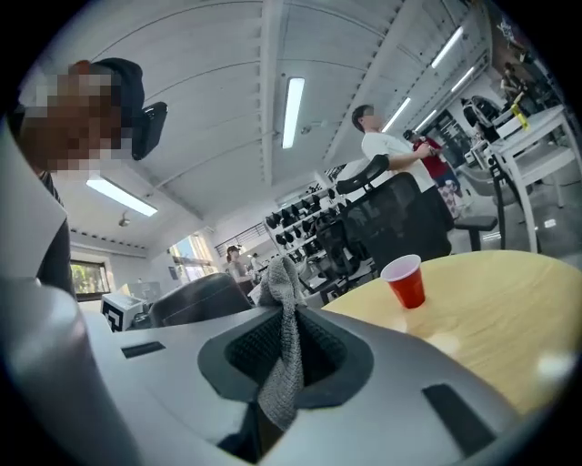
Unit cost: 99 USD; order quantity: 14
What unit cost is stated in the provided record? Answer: 99 USD
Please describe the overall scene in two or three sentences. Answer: The scene is a bright indoor workspace with a white ceiling and long light fixtures, viewed at a tilt through a wide-angle lens. A grey cloth hangs from the gripper in the foreground, and a red cup with a white interior stands on a pale yellow table to the right. Several people, office chairs and shelves holding dark items are visible beyond.
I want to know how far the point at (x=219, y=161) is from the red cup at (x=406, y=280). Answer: 2.80 m
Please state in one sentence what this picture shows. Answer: The picture shows a tilted, wide-angle view of an indoor workspace, with a gripper holding a grey cloth in the foreground, a red cup on a round table, and several people nearby.
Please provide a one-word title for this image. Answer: Workspace
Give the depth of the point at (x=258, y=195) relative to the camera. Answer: 3.52 m
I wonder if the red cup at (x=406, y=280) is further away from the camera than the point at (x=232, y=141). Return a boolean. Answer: false
